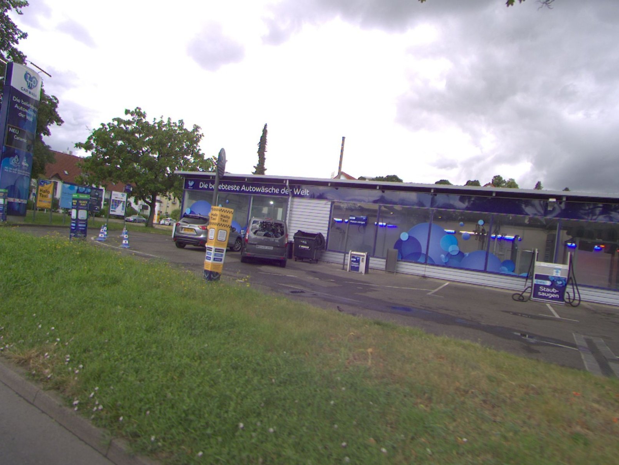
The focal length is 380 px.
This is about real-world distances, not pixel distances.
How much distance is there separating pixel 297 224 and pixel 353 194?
11.1ft

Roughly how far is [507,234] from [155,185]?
2513cm

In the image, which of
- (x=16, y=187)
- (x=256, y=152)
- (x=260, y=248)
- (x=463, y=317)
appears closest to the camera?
(x=463, y=317)

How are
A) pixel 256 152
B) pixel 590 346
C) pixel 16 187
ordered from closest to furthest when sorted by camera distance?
1. pixel 590 346
2. pixel 16 187
3. pixel 256 152

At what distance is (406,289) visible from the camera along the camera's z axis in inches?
508

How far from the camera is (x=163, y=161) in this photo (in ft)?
103

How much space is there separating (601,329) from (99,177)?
3514cm

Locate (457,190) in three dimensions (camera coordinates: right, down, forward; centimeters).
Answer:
(653, -179, 1667)

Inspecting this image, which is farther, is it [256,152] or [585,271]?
[256,152]

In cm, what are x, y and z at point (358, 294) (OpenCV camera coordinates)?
(134, 162, 1036)

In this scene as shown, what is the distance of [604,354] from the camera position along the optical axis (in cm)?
648

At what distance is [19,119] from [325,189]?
15.5m

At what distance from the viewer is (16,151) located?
19526 mm

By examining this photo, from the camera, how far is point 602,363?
5.74 meters

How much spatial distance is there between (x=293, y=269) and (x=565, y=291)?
9.79 m

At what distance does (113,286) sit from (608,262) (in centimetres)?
2075

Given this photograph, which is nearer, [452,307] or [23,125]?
[452,307]

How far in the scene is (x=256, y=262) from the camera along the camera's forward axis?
16.3 meters

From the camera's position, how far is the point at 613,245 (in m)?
15.7

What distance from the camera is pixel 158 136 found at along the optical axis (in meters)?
31.3

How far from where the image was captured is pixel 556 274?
43.0ft

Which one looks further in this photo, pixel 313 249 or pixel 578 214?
pixel 313 249

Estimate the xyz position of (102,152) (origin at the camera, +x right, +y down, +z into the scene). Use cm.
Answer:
(-1751, -650, 3314)
